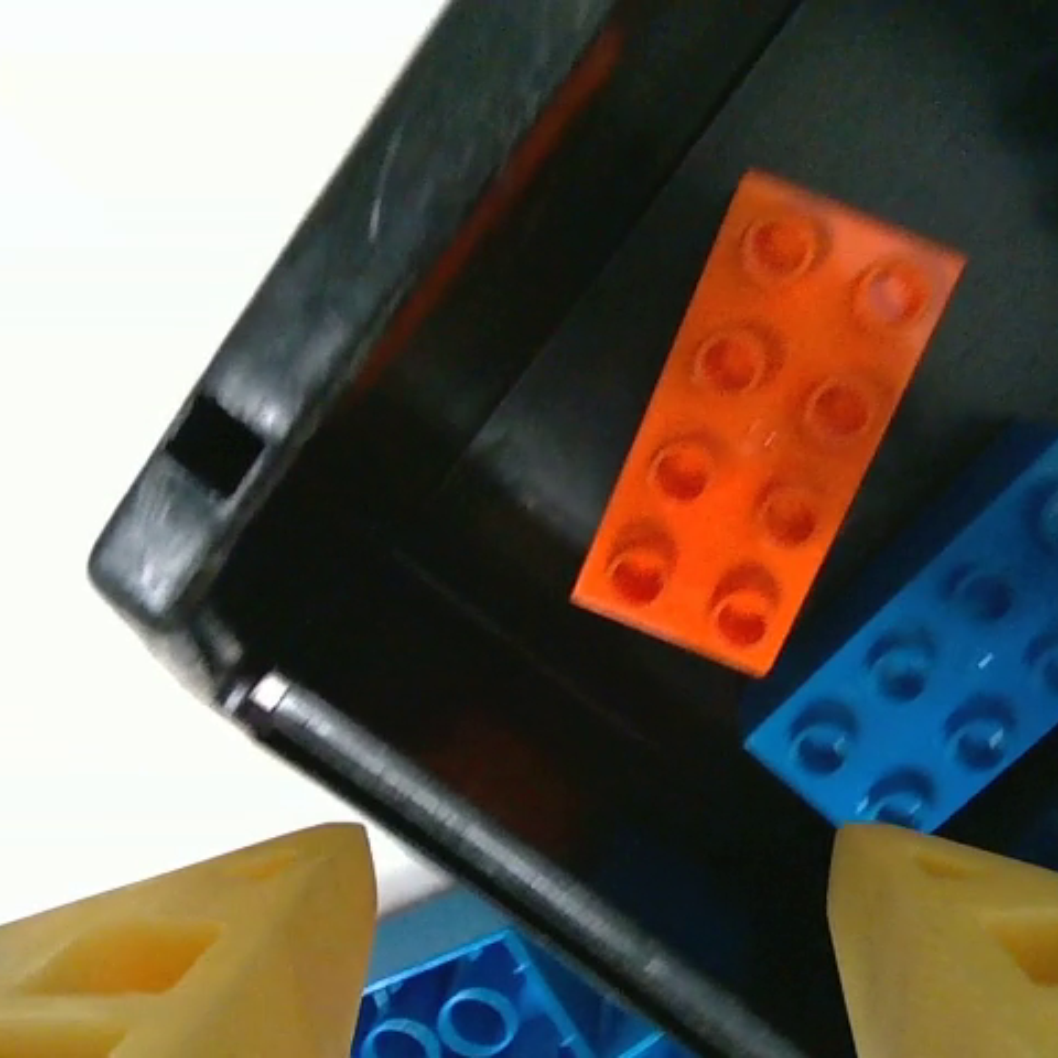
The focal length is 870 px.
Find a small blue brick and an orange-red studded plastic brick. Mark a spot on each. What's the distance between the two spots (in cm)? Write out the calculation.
Small blue brick: pixel (1041, 578), depth ~ 12.2 cm
Orange-red studded plastic brick: pixel (814, 307), depth ~ 11.4 cm
Offset in the image plane ~ 5.0 cm
Depth offset = 12.2 - 11.4 = 0.8 cm
Straight-line distance = sqrt(offset in the image plane**2 + depth offset**2) = sqrt(5.0**2 + 0.8**2) = 5.1 cm
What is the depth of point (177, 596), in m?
0.069
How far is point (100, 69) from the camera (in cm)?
13.8
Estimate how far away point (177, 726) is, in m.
0.166
